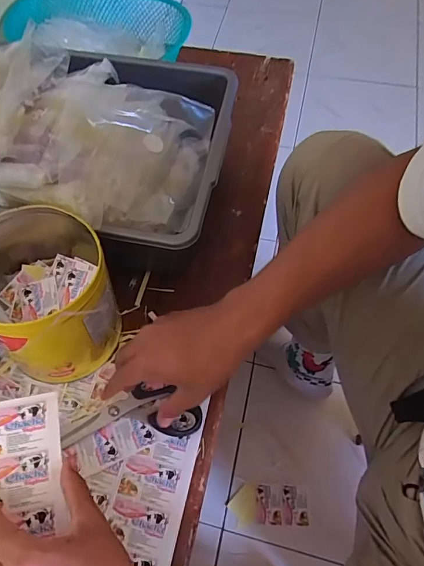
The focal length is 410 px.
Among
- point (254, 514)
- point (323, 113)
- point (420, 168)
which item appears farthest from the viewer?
point (323, 113)

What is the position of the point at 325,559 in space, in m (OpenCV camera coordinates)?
(0.183, 0.450, 0.658)

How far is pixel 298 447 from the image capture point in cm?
74.9

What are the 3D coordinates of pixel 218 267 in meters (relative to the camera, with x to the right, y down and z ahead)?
(0.008, -0.021, 0.586)

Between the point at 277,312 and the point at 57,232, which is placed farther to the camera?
the point at 57,232

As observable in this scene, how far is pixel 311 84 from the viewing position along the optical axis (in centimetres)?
124.8

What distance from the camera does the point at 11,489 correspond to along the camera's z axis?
0.327 meters

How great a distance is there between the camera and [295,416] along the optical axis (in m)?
0.768

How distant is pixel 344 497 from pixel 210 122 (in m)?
0.640

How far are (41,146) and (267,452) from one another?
0.623m

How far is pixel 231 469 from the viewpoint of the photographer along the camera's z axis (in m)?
0.722

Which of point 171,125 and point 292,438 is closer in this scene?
point 171,125

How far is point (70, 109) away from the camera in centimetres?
45.1

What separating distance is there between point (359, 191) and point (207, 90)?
1.134ft

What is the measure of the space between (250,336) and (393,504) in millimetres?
259

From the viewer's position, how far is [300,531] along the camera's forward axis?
0.678m

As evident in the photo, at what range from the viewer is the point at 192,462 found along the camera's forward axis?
0.450 meters

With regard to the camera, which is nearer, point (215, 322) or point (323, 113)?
point (215, 322)

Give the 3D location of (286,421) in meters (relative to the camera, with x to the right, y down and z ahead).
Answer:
(0.139, 0.261, 0.769)

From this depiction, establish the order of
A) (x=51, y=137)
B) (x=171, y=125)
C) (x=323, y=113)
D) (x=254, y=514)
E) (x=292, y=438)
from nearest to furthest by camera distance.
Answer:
(x=51, y=137) < (x=171, y=125) < (x=254, y=514) < (x=292, y=438) < (x=323, y=113)

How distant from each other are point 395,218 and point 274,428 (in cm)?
51.5

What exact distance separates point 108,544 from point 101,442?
0.564 feet

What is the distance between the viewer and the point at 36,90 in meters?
0.488
